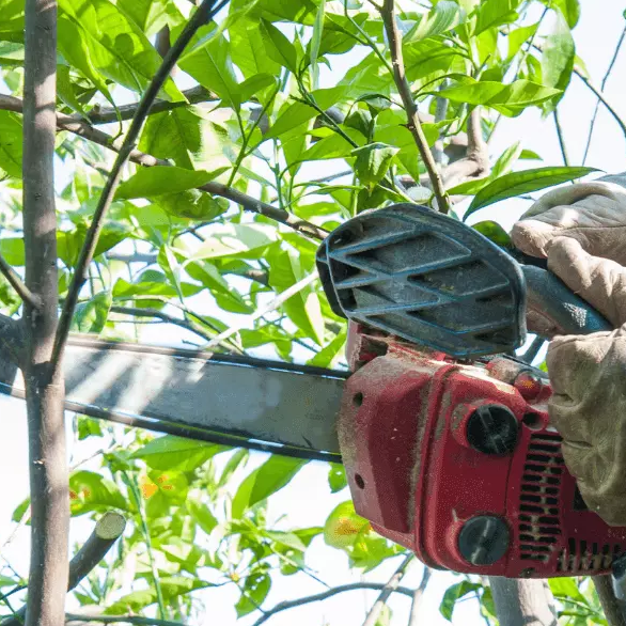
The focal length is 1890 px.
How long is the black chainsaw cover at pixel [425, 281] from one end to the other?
~0.123 m
